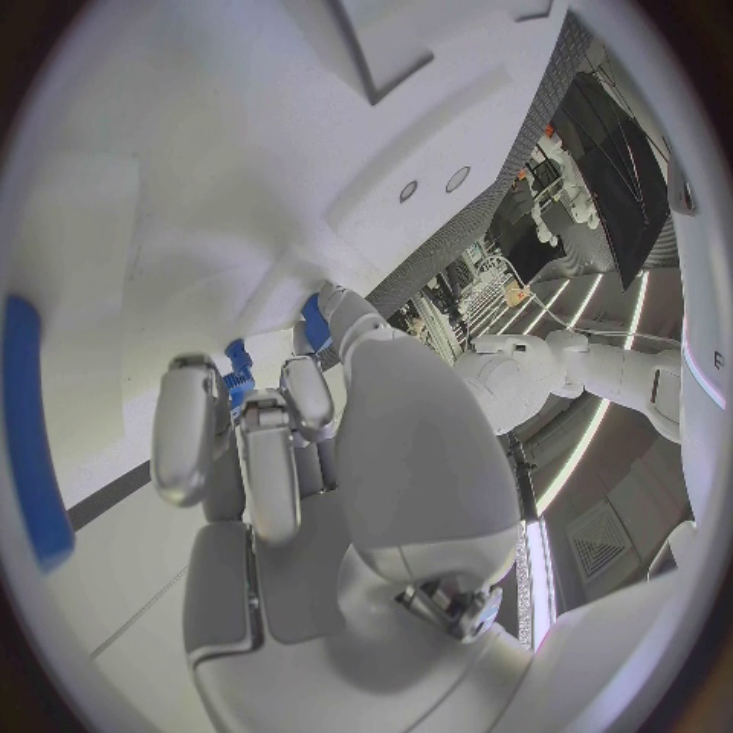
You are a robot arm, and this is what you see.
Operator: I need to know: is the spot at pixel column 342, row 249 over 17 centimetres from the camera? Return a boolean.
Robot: false
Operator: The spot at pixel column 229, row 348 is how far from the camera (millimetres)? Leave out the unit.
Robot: 114
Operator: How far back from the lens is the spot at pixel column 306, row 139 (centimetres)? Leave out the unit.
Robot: 4.6
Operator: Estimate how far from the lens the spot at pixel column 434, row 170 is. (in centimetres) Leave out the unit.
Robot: 9.4
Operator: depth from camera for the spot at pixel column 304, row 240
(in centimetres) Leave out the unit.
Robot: 8.7
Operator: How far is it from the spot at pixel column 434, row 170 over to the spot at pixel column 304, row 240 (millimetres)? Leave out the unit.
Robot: 82
